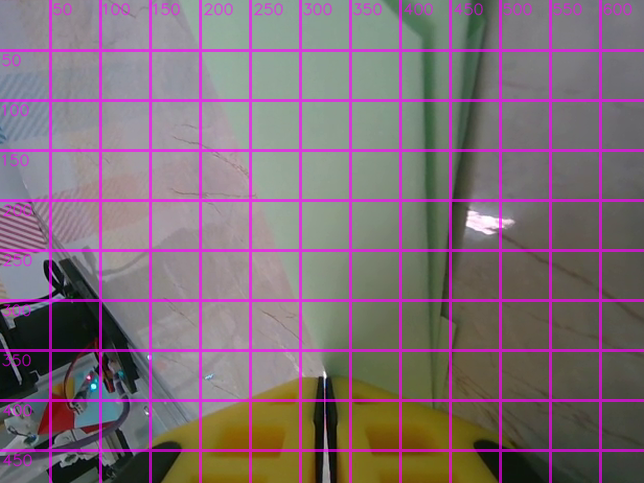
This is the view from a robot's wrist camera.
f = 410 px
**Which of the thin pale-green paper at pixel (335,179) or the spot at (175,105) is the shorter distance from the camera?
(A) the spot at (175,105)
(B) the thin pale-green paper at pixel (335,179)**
B

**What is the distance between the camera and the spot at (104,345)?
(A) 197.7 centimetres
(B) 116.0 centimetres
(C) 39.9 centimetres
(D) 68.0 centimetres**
C

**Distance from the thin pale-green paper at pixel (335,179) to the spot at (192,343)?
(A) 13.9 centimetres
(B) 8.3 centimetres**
A

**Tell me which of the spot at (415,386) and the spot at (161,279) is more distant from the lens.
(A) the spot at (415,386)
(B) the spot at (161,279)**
B

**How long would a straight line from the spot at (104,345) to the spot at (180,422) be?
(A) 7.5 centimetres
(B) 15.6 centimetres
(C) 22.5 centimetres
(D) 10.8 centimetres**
B

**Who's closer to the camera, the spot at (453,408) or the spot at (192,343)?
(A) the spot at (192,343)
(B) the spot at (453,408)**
B

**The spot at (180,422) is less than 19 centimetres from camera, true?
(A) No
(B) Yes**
A

